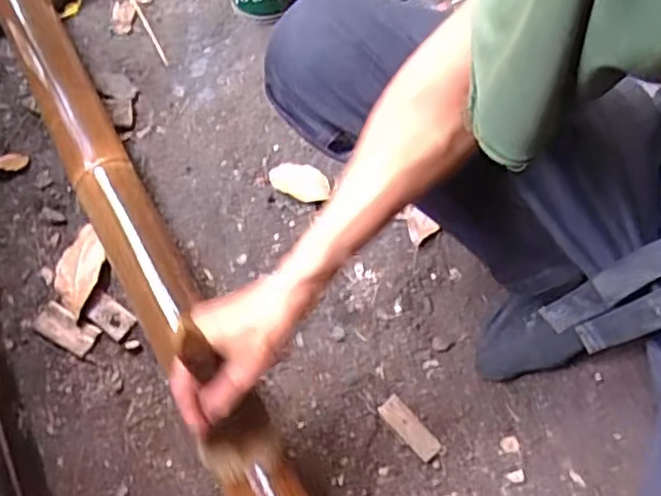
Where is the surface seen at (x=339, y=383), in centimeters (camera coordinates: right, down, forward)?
(0.9, 14.1, 71.0)

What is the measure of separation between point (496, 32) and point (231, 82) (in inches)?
22.37

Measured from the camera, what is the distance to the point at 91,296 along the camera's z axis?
2.435 feet

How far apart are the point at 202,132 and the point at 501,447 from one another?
502 mm

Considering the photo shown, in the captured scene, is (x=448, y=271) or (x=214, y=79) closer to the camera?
(x=448, y=271)

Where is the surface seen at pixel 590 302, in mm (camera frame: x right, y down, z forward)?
(191, 41, 517)

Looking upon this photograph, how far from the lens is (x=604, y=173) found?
0.520 meters

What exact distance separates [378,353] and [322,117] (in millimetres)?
297

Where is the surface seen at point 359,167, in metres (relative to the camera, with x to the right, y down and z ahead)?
(0.019, -0.055, 0.470)

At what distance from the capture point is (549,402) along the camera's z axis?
0.702 meters

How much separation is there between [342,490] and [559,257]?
298 mm

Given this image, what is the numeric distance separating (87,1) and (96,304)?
461 millimetres

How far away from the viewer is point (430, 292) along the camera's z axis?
75.6 centimetres

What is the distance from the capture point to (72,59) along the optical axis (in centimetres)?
85.3

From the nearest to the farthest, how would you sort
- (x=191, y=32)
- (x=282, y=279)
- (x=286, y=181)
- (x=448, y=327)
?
1. (x=282, y=279)
2. (x=448, y=327)
3. (x=286, y=181)
4. (x=191, y=32)

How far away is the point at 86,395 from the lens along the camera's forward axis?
2.315 ft

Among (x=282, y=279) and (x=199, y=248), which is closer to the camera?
(x=282, y=279)

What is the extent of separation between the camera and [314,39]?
50.8 cm

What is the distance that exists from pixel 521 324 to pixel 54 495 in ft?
1.624

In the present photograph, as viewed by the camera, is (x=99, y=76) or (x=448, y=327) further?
(x=99, y=76)

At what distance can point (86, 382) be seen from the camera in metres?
0.712

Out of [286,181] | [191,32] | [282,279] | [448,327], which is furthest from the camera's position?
[191,32]

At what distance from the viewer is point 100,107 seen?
31.95 inches
